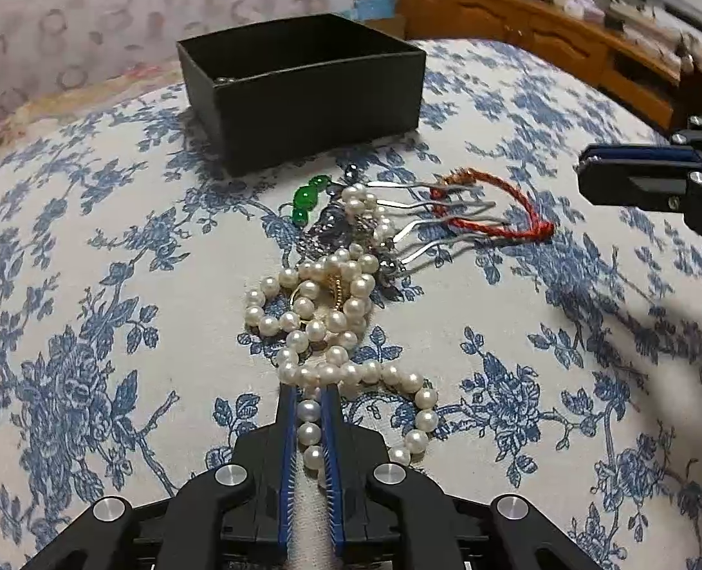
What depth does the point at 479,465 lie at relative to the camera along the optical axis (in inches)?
4.60

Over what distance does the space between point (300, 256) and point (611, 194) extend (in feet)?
0.436

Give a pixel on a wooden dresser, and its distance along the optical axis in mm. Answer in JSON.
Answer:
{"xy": [535, 22], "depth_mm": 1106}

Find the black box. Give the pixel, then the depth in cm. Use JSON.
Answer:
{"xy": [304, 119], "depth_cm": 20.1}

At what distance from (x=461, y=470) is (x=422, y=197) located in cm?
13.6

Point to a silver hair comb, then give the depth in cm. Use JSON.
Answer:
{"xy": [439, 222], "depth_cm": 18.9}

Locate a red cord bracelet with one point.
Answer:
[497,225]

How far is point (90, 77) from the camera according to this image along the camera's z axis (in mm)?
1443

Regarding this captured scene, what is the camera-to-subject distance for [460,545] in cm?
6.5

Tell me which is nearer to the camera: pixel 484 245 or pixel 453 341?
pixel 453 341

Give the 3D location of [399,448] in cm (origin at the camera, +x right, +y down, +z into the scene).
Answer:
(1.6, 5.2, 11.9)

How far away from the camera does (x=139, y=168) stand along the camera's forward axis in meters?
0.218

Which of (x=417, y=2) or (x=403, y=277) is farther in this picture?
(x=417, y=2)

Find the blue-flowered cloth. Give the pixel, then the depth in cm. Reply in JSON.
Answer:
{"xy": [53, 312], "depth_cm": 14.7}

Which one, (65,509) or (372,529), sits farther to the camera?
(65,509)

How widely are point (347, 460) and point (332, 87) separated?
0.182 m

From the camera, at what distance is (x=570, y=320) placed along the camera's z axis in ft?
0.511

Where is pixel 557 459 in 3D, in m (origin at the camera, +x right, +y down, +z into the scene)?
(0.075, 0.060, 0.117)

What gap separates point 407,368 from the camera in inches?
5.50

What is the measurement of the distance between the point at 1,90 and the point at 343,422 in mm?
2204

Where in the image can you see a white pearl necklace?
(329, 305)

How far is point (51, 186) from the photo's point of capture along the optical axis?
21.1cm

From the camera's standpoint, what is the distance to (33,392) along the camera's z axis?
4.74 inches
